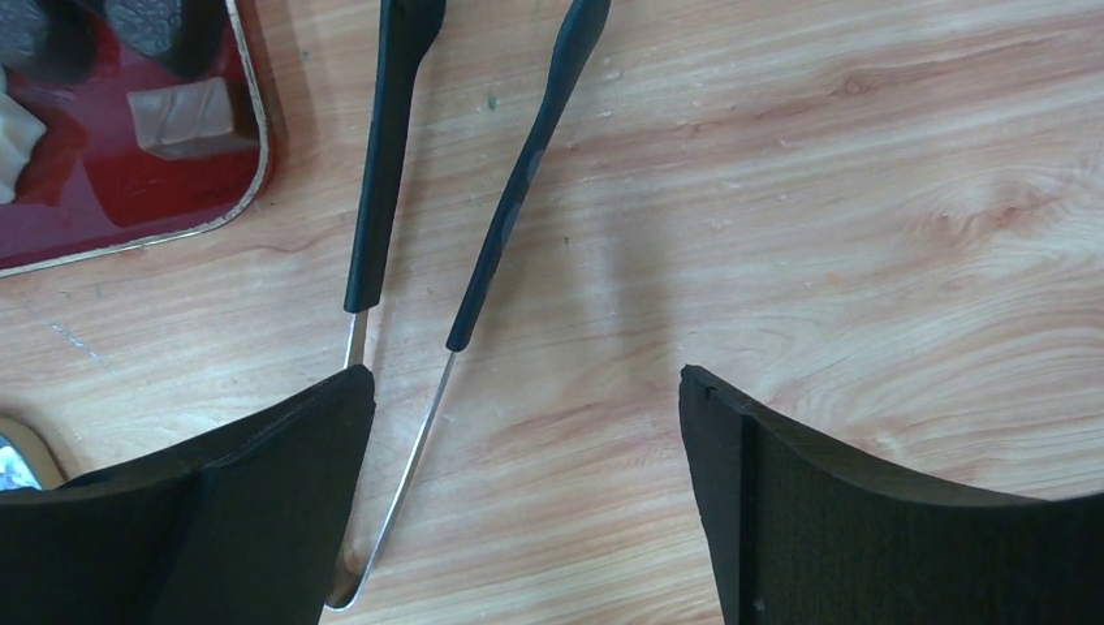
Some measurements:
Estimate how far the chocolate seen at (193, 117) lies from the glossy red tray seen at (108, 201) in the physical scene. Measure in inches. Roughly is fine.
2 in
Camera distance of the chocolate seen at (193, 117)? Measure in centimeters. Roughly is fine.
18 cm
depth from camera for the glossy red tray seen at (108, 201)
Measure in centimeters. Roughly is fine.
20 cm
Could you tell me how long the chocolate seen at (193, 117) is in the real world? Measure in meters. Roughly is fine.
0.04 m
